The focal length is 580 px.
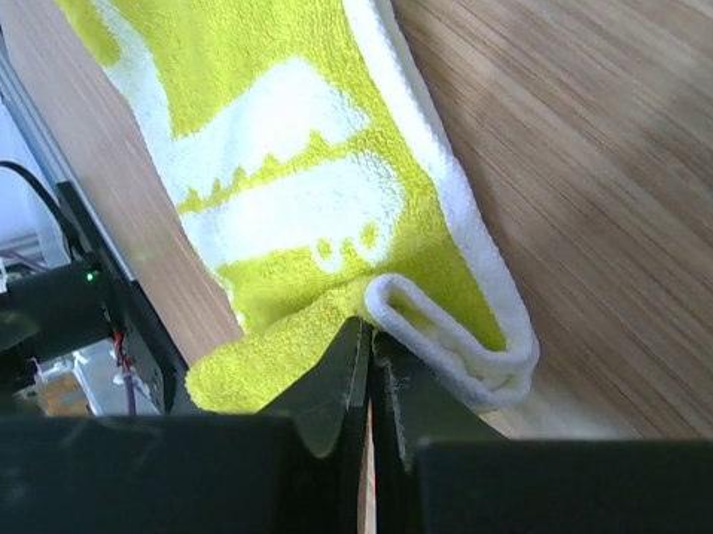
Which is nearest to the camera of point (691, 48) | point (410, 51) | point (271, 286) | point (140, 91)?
point (691, 48)

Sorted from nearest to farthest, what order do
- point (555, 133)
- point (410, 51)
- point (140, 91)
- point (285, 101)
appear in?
point (555, 133), point (410, 51), point (285, 101), point (140, 91)

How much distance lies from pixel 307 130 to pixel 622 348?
87 millimetres

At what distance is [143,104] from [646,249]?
183 mm

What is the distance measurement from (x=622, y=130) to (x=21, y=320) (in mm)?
195

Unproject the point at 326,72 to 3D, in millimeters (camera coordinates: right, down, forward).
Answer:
(-7, -44, 132)

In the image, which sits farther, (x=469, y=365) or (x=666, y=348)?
(x=469, y=365)

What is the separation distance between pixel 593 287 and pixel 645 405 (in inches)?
0.92

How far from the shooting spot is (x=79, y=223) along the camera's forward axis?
0.446m

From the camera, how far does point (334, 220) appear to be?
0.485ft

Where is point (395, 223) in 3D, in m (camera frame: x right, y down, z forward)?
(0.009, -0.010, 0.131)

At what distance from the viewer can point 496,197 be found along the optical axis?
0.116 meters

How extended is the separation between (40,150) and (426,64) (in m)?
0.509

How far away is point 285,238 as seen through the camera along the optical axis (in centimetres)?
16.7

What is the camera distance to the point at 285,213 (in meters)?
0.163

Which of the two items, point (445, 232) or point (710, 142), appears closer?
point (710, 142)

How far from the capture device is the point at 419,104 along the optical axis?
0.386ft

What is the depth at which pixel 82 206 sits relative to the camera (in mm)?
456

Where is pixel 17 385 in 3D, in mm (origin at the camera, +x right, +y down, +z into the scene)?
(-217, 76, 380)

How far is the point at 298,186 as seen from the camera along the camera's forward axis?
0.507ft

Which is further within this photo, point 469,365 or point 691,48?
point 469,365

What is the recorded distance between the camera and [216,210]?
19.4 centimetres

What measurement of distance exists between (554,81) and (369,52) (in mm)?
42
